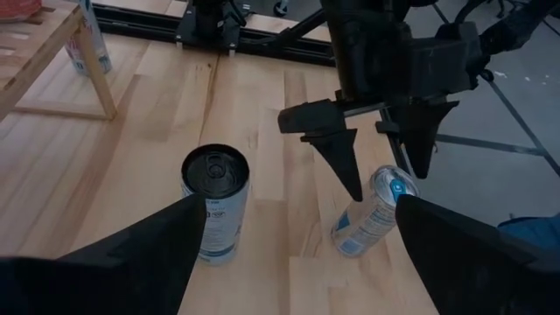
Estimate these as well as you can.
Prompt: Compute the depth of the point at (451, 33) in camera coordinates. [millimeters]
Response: 209 mm

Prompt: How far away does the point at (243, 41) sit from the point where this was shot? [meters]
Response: 0.608 m

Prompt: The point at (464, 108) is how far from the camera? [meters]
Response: 2.307 m

